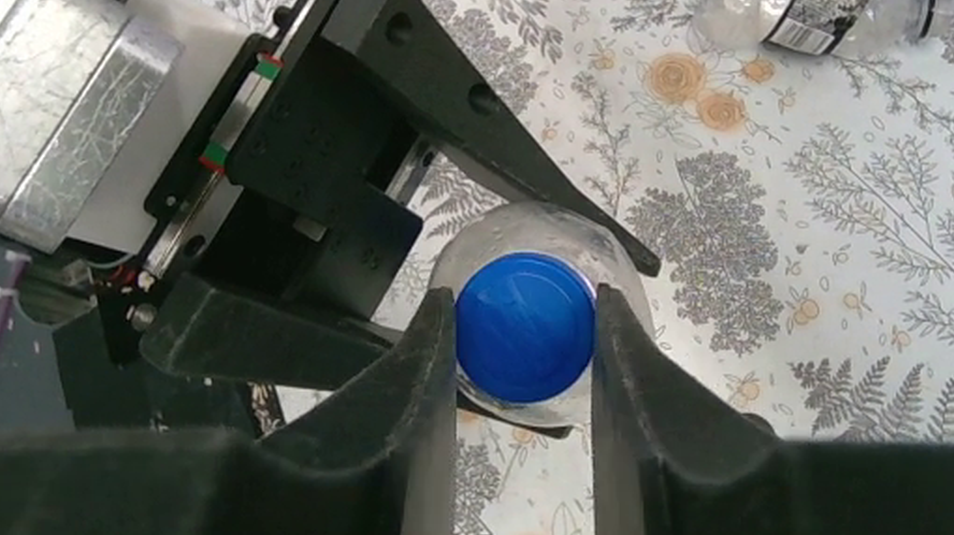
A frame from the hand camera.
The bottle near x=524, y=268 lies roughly 0.8 cm from the fingertips.
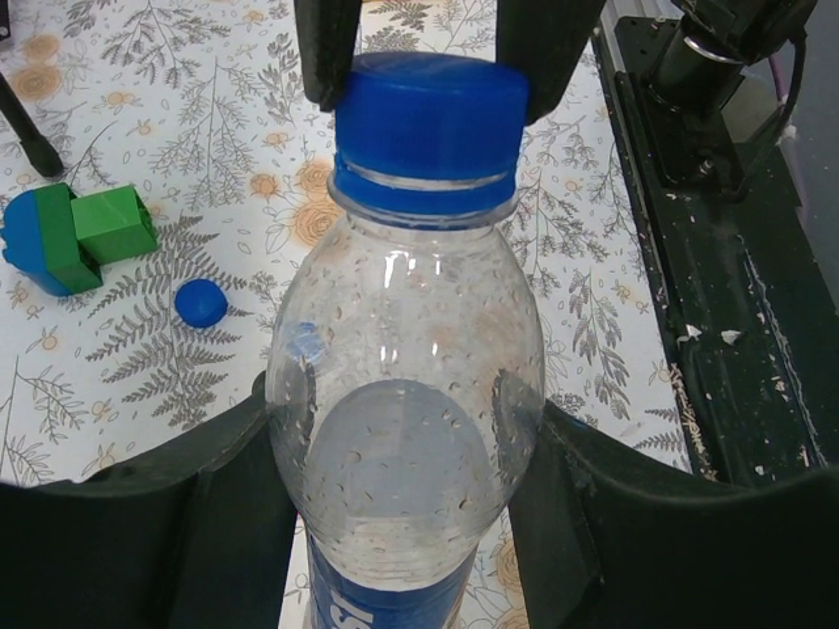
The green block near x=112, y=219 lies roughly 26.3 cm from the fingertips.
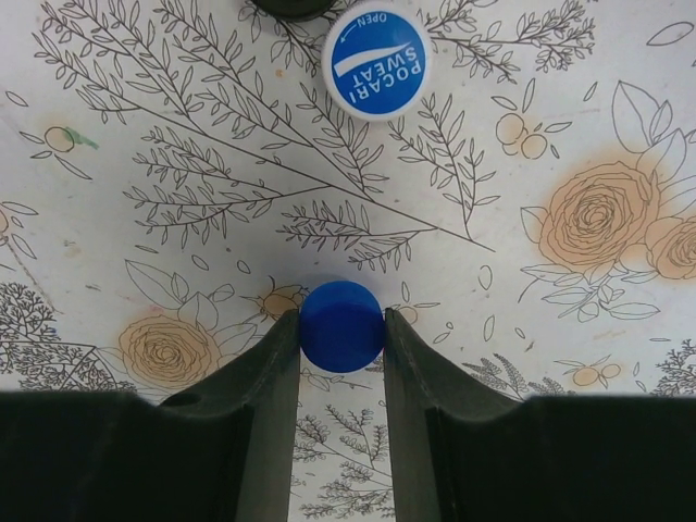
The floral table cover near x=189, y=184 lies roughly 6.9 cm from the fingertips.
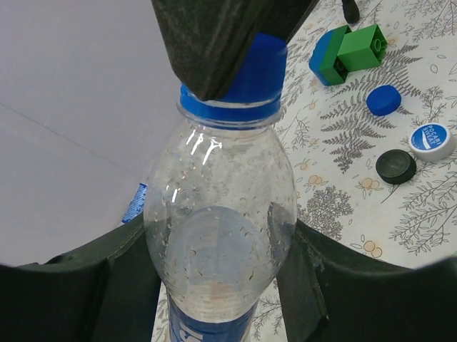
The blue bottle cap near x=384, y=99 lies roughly 22.9 cm from the fingertips.
